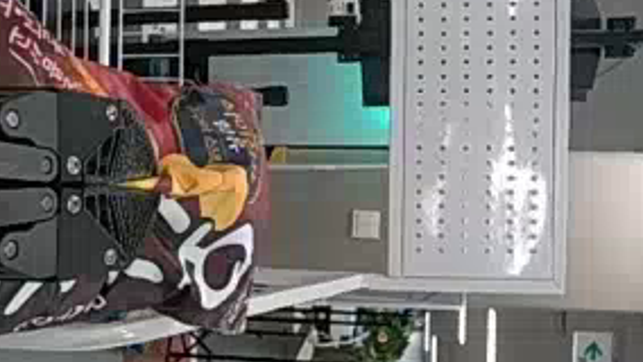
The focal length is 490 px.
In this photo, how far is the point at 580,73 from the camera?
57.23 inches

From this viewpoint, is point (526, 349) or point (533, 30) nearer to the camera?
point (533, 30)

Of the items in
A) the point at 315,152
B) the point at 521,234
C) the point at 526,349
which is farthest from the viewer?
the point at 526,349

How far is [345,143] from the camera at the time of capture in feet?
7.49

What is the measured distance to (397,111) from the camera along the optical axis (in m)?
0.55

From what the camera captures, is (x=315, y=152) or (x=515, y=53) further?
(x=315, y=152)

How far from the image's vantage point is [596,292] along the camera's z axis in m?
2.11

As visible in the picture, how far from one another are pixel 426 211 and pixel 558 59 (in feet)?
0.72

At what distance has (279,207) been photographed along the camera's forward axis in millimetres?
2311

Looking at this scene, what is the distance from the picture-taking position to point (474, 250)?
53.7 cm

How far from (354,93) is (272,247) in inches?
32.01

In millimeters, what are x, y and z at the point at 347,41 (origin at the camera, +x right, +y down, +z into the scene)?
(77, -411, 1448)

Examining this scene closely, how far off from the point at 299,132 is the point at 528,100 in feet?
5.97

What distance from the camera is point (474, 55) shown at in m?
0.54

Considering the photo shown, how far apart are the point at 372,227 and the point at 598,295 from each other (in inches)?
40.17

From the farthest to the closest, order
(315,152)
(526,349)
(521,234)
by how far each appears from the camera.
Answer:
(526,349), (315,152), (521,234)

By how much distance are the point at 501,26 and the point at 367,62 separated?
39.69 inches

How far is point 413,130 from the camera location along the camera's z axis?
0.55 metres

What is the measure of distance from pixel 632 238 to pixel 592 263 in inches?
7.79

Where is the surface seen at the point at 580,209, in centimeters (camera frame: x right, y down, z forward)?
(112.7, 12.3, 212.1)

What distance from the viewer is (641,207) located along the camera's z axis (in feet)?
6.82

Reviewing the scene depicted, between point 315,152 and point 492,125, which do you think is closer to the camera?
point 492,125

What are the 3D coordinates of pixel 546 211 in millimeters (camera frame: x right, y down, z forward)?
(244, 33, 530)
